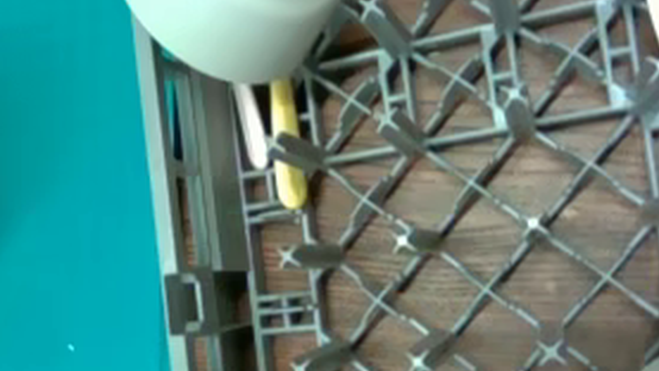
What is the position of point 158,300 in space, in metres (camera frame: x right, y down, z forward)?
(-0.106, 0.071, 0.467)

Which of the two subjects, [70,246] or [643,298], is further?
[70,246]

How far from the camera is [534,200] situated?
0.41 meters

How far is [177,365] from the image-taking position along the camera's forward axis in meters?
0.35

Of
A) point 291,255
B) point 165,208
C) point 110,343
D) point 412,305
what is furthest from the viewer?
point 110,343

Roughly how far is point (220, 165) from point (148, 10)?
103 millimetres

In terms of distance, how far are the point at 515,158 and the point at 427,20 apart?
85mm

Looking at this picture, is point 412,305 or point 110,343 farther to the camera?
point 110,343

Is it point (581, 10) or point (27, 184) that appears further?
point (27, 184)

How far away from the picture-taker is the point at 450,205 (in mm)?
423

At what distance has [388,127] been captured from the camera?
41.4cm

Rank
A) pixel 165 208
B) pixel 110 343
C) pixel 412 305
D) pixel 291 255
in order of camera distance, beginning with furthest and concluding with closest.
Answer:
1. pixel 110 343
2. pixel 412 305
3. pixel 291 255
4. pixel 165 208

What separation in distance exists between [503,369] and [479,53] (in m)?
0.16

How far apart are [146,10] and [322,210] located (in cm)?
15.0

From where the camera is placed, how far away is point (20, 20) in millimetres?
514

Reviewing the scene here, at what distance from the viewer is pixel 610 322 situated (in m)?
0.40

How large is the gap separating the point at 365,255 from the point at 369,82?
93 millimetres

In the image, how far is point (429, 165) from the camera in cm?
42.8

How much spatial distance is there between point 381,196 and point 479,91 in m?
0.07

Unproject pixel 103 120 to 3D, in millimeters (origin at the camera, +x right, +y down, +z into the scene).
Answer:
(-146, -43, 488)

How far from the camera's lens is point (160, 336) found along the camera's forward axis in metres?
0.46

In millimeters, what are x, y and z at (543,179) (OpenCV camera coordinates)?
(104, -2, 414)

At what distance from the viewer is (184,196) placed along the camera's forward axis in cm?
38.5
